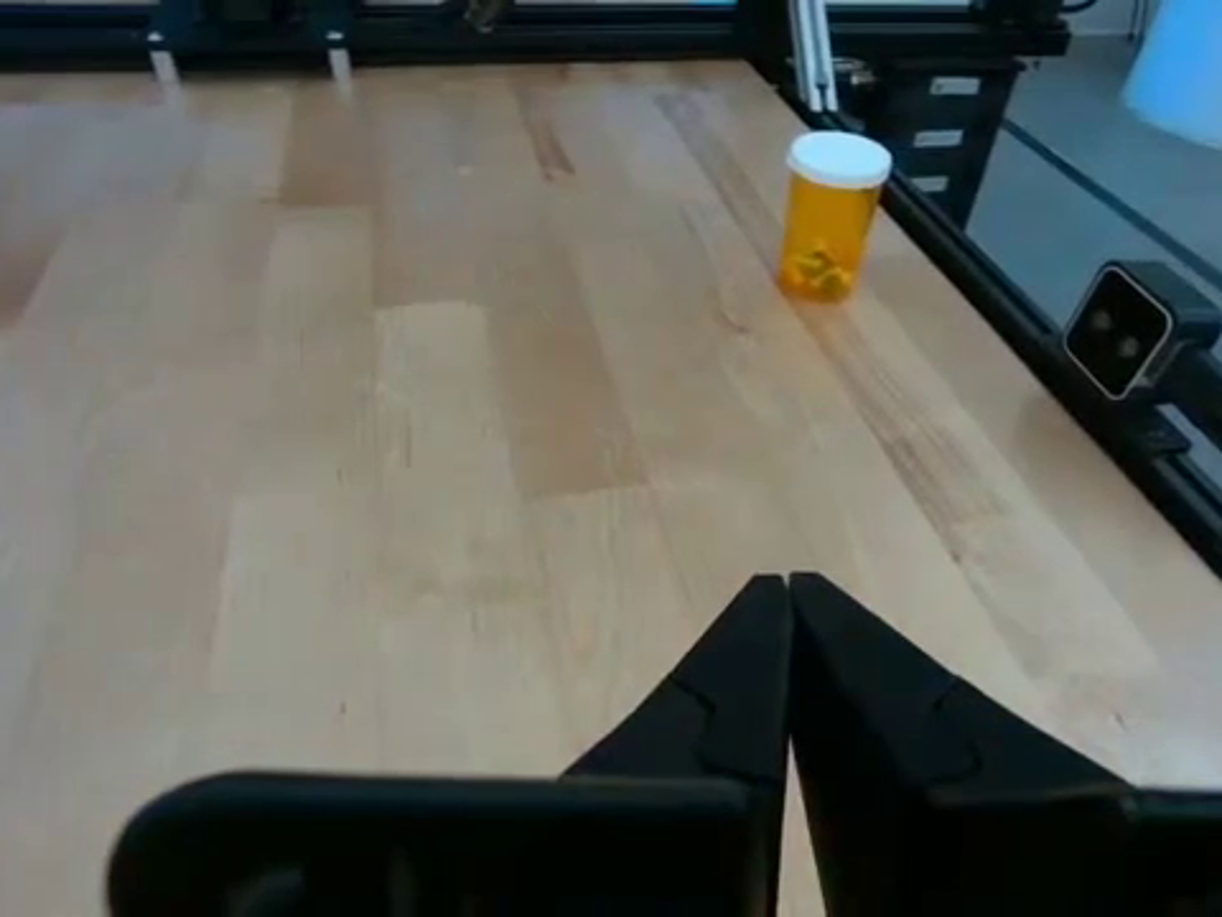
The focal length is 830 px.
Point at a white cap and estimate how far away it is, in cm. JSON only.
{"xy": [838, 161], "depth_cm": 36.1}
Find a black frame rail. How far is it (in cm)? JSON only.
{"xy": [912, 49], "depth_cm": 67.8}
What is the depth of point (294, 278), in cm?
37.7
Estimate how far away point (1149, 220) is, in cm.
247.6
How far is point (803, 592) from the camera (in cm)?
9.9
